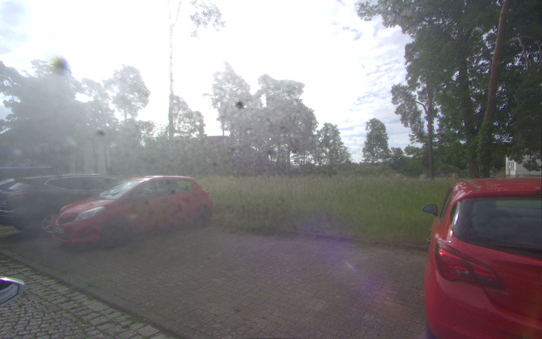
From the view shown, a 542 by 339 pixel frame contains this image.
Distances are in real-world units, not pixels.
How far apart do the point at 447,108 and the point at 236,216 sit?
2601cm

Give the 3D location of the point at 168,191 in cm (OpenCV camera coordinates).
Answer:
(-268, 43, 725)

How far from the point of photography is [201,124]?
235 feet

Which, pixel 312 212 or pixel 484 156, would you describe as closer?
pixel 312 212

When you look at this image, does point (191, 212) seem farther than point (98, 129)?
No

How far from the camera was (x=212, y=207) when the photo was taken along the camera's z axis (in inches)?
332

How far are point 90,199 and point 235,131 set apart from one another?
47.1 m

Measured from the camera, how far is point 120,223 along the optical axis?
20.0 feet

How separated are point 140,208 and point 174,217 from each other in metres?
1.01

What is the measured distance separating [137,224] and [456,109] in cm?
2562

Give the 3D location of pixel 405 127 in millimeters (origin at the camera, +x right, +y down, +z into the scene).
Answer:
(20472, -6856, 42270)

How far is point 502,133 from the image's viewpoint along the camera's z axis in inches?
790

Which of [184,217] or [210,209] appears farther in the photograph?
[210,209]

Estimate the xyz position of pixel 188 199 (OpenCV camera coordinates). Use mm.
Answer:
(-2306, 656, 7677)

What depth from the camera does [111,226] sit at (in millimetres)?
5888

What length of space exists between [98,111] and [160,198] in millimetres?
77435

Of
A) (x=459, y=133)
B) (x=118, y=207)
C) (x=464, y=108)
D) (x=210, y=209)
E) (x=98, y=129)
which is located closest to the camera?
(x=118, y=207)

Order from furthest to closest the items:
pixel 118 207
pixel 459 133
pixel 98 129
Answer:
1. pixel 98 129
2. pixel 459 133
3. pixel 118 207

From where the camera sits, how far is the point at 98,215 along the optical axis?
5784 millimetres

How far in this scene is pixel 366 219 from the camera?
6845 mm

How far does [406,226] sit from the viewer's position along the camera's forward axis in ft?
19.9

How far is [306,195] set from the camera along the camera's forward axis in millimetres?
7958

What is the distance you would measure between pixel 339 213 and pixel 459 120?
21.4 meters
